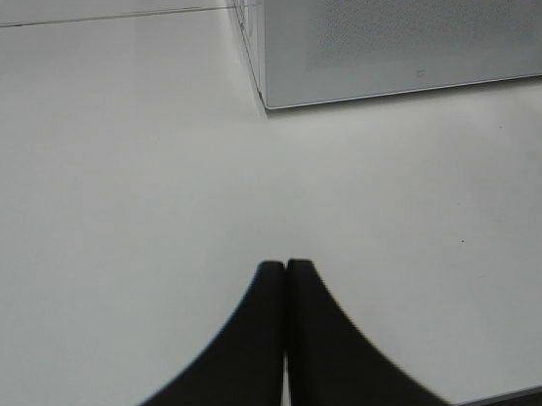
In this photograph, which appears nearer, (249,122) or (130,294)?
(130,294)

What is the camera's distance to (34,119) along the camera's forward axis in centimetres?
52.8

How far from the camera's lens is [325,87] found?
0.495 m

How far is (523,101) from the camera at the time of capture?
524 mm

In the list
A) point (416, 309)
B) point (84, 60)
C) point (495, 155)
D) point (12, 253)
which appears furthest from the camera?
point (84, 60)

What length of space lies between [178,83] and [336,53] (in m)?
0.201

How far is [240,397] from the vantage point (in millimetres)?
66

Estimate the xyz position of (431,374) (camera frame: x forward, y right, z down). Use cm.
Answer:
(34.7, 11.2, 12.0)

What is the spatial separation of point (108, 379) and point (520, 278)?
1.053 ft

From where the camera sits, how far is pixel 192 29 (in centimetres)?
63.3

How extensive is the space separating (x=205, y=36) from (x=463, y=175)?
1.211 ft

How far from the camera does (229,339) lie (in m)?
0.084

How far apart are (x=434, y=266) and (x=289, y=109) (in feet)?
0.753

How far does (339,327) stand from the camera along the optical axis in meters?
0.087

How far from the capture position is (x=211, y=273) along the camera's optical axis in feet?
1.318

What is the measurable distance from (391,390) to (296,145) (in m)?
0.432

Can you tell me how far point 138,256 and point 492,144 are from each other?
1.179ft

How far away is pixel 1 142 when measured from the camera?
1.663ft

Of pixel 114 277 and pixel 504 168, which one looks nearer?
pixel 114 277

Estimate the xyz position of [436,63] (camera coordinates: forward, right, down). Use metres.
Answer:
(0.496, 0.174, -0.146)

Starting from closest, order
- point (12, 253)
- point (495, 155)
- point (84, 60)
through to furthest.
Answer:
point (12, 253)
point (495, 155)
point (84, 60)

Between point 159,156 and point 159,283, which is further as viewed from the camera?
point 159,156

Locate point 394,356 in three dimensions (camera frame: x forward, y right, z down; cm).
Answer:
(35.5, 8.9, 11.0)
